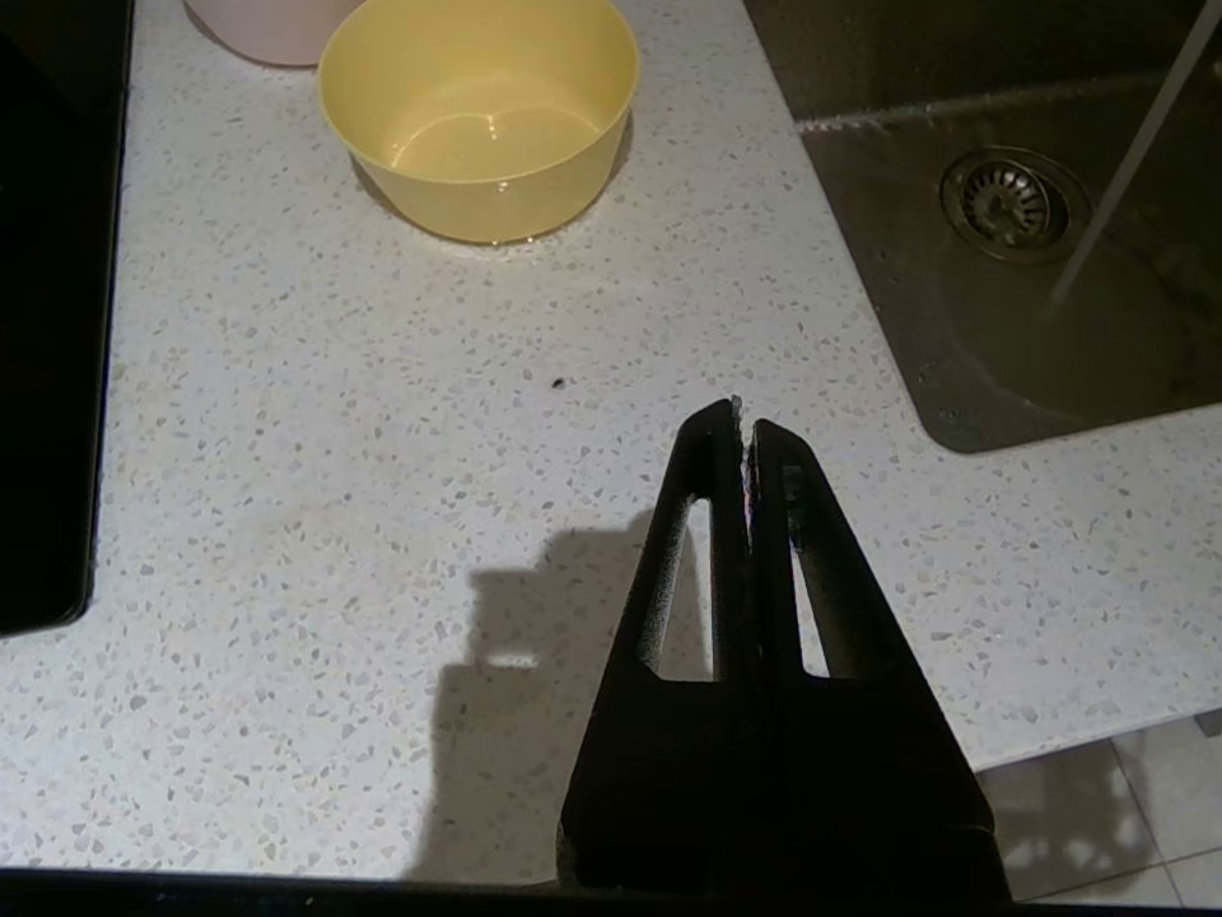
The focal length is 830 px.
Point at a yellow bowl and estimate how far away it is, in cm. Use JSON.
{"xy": [479, 116], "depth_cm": 35.3}
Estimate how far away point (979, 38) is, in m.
0.63
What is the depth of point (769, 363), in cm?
30.2
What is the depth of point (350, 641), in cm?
26.2
